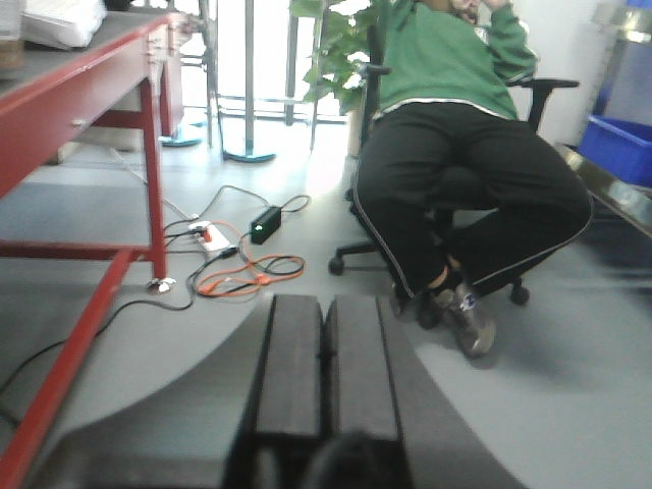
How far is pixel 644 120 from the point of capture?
2036 mm

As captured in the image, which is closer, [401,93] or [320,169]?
[401,93]

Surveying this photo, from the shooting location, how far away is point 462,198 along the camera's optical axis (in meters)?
1.33

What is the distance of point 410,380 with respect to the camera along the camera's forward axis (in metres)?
0.09

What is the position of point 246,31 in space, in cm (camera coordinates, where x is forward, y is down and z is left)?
(224.1, -84.4, 30.1)

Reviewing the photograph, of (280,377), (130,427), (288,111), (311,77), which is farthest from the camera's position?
(288,111)

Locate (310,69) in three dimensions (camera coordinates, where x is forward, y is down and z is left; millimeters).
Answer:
(2384, -717, 18)

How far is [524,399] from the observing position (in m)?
1.25

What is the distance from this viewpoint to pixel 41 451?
3.351 feet

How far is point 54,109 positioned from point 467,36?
49.31 inches

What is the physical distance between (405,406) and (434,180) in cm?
122.2

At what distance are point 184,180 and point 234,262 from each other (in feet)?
2.35

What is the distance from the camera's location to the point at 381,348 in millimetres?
96

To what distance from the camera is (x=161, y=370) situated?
48.90 inches

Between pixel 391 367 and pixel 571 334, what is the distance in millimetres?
1615

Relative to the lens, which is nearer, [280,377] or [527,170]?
[280,377]

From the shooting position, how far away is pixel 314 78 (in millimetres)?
2380

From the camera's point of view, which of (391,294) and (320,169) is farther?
(320,169)

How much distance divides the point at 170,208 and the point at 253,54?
81.2cm

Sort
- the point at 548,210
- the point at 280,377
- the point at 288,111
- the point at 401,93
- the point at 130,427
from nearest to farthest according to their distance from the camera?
the point at 130,427 → the point at 280,377 → the point at 548,210 → the point at 401,93 → the point at 288,111

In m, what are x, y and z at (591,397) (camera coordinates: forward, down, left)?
(1.275, 0.444, -0.697)

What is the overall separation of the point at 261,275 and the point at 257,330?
1523mm

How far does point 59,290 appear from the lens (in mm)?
1480
